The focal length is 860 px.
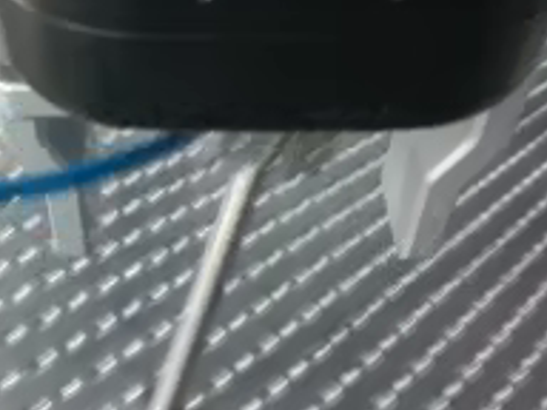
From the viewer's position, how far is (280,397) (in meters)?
0.297

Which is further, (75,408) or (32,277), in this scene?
(32,277)

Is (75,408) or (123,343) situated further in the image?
(123,343)

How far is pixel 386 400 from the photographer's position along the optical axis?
31.2 centimetres

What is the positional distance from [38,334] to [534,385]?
7.42 inches

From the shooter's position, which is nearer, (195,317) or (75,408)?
(195,317)

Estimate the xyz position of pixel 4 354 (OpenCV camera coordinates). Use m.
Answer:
(-0.087, 0.049, 0.273)

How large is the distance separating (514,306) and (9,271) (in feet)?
0.695

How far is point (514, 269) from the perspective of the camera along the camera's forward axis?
15.96 inches

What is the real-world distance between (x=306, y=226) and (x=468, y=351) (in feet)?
0.278

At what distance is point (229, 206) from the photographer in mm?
221

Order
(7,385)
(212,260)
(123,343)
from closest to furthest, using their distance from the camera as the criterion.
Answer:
(212,260) < (7,385) < (123,343)

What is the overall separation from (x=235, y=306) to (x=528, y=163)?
9.27 inches

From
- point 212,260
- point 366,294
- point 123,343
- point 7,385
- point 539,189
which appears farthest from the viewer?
point 539,189

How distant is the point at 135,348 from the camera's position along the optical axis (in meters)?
0.294

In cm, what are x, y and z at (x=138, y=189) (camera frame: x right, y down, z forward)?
(-5.8, -0.7, 36.7)

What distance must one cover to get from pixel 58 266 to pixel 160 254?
0.139ft

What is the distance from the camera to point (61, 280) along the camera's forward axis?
30.9 centimetres

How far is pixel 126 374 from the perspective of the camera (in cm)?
28.3

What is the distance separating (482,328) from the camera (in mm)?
363

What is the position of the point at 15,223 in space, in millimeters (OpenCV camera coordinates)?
(-99, 7, 326)

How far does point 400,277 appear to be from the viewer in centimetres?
37.5

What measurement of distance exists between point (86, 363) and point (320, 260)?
0.121m
